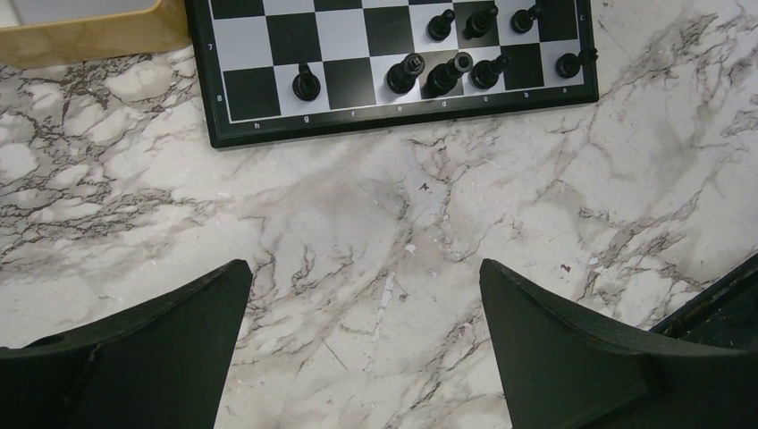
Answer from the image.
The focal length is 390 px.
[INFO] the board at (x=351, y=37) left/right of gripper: left
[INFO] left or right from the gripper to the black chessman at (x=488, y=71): right
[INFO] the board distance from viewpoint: 25cm
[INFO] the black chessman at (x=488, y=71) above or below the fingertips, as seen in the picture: above
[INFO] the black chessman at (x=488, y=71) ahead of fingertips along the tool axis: 16cm
